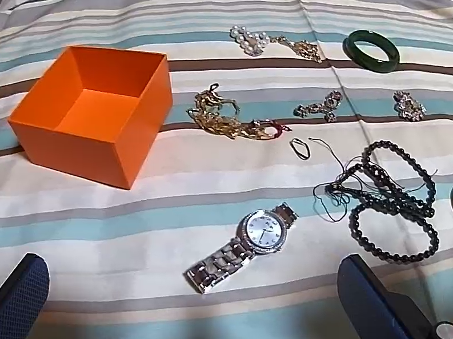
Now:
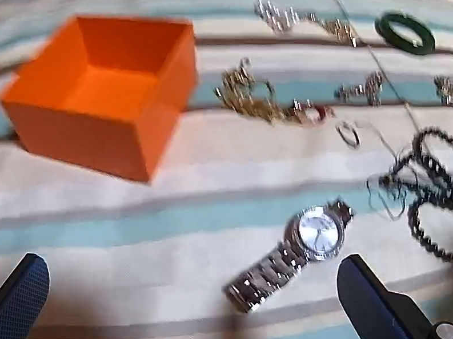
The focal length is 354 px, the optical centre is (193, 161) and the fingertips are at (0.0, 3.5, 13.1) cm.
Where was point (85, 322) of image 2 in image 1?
[77, 299]
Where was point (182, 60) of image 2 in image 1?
[159, 86]
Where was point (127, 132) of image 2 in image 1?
[109, 150]
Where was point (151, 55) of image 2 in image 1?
[133, 82]
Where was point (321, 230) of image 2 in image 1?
[266, 229]
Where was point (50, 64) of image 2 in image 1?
[48, 89]
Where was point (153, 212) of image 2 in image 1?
[132, 213]
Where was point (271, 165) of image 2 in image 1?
[229, 175]
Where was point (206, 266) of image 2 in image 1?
[172, 256]
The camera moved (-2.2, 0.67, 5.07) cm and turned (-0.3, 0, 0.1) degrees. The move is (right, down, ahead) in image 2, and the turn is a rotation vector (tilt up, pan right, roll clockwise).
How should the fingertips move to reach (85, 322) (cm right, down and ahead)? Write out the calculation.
In image 1: (77, 299)
Lens distortion: significant, but it mostly cancels in the depth
Without the rotation = (77, 299) rotated by (0.3, 0, -0.1) degrees = (77, 297)
Disparity in y = 297 − 322 = -25 px
Pixels from centre = 297 − 161 = 136 px
Depth = (focal length × move down − pixels from centre × move ahead) / disparity = (354 × 0.67 − 136 × 5.07) / (-25) = (237.18 − 689.52) / (-25) = -452.34 / (-25) = 18.1 cm
Right of the camera ≈ -6.2 cm
Down from the camera ≈ 9.2 cm
From the fingertips = (right, down, depth) − fingertips = (-6.2, 9.2, 18.1) − (0.0, 3.5, 13.1) = (-6.2, 5.7, 5.0) cm
Between the fingers? no
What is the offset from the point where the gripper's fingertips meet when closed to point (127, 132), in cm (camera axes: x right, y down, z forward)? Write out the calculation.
In image 1: (109, 150)
Lens distortion: too large to triangulate
Estimated depth ≈ 18.7 cm
Right of the camera = (x − centre x) × depth / focal length = (127 − 193) × 18.7 / 354 = -3.5 cm
Down from the camera = (y − centre y) × depth / focal length = (132 − 161) × 18.7 / 354 = -1.5 cm
From the fingertips = (right, down, depth) − fingertips = (-3.5, -1.5, 18.7) − (0.0, 3.5, 13.1) = (-3.5, -5.0, 5.6) cm
Between the fingers? no
